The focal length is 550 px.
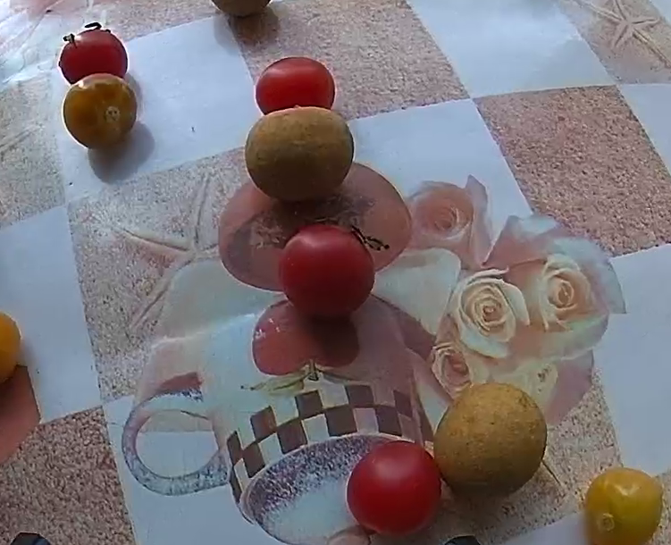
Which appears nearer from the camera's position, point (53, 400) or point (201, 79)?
point (53, 400)

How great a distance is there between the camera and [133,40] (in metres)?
0.179

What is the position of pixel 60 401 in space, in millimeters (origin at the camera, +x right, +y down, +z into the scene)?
(-72, 32, 129)

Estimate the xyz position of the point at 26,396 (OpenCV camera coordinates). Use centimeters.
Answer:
(-8.3, 3.1, 12.9)

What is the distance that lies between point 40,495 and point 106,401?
0.102 feet

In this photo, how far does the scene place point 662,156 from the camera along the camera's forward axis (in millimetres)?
173

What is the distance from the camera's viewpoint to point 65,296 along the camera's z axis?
0.140 meters

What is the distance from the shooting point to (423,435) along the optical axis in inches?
5.18

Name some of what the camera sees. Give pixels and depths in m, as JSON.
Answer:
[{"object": "red tomato", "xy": [392, 488], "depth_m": 0.112}, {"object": "brown fruit", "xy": [489, 437], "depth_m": 0.112}]

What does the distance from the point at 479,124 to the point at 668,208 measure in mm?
71

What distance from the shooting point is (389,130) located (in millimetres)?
166

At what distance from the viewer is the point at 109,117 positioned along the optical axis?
0.482 feet

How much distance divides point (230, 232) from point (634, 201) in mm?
129

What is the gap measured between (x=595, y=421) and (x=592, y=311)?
0.102 feet

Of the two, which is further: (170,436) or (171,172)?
(171,172)

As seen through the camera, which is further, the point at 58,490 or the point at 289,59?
the point at 289,59

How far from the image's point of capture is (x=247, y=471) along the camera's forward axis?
125 mm

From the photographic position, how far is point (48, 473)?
0.396 ft
